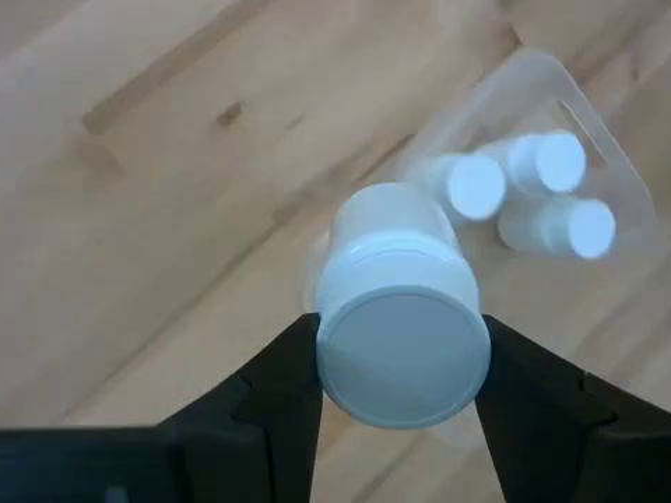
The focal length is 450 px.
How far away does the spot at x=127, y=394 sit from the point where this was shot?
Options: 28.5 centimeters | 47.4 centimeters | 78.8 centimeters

28.5 centimeters

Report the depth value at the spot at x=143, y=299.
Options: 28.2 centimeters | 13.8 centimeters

28.2 centimeters

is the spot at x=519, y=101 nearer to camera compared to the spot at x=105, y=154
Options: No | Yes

No

